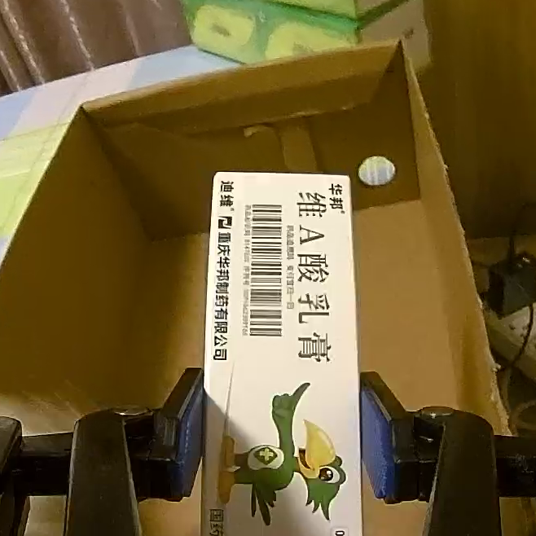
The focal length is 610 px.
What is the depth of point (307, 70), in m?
0.350
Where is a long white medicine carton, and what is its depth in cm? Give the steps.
Pixel: (283, 353)
Endpoints: (204, 363), (358, 363)
Apparent span = 358 - 204 = 154 px
Physical span ≈ 3.5 cm
Depth = focal length · physical span / apparent span = 610 · 3.5 / 154 = 13.9 cm
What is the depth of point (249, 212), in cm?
15.1
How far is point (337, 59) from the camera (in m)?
0.345
